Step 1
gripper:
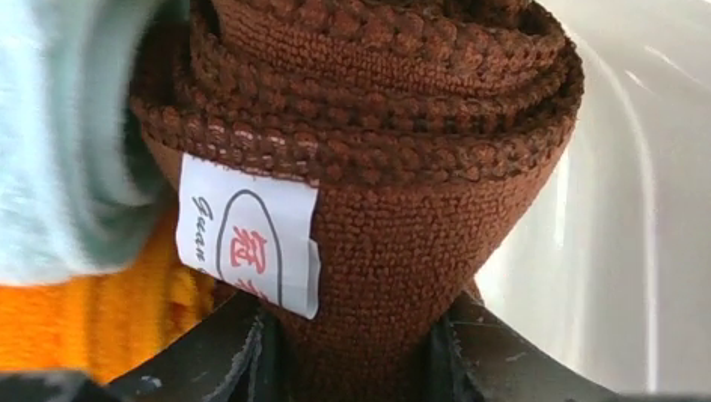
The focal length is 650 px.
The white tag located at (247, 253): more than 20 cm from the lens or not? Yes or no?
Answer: No.
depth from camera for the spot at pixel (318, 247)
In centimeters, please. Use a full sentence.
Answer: From the viewpoint of this photo, the spot at pixel (318, 247) is 9.2 cm away.
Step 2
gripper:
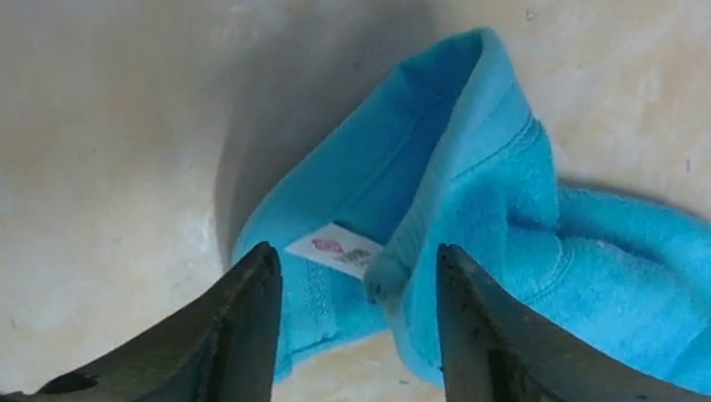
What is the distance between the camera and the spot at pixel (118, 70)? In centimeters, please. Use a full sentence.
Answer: The spot at pixel (118, 70) sits 15.0 cm from the camera.
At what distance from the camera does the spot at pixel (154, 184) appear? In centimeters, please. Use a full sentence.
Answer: The photo places the spot at pixel (154, 184) at a depth of 16.6 cm.
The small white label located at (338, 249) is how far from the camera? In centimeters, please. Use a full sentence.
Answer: From the lens, the small white label located at (338, 249) is about 17.9 cm away.
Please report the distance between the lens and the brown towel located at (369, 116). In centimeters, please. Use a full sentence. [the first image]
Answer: The camera sees the brown towel located at (369, 116) at a depth of 8.8 cm.
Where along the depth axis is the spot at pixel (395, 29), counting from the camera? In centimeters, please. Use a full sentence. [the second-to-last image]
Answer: The spot at pixel (395, 29) has a depth from the camera of 8.4 cm.
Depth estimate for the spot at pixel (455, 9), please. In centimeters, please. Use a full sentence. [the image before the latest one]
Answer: The range from the camera to the spot at pixel (455, 9) is 9.5 cm.
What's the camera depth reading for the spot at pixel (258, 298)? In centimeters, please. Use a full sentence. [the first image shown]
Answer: Relative to the camera, the spot at pixel (258, 298) sits at a depth of 10.8 cm.
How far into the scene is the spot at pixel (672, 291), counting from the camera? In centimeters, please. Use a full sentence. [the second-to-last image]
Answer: Relative to the camera, the spot at pixel (672, 291) sits at a depth of 13.8 cm.
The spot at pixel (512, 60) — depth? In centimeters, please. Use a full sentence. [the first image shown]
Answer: The estimated depth of the spot at pixel (512, 60) from the camera is 8.9 cm.
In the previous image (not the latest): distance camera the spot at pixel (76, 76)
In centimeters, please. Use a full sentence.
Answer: The spot at pixel (76, 76) has a depth from the camera of 9.3 cm.
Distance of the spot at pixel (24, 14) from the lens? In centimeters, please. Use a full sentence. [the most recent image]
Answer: The camera is separated from the spot at pixel (24, 14) by 13.6 cm.
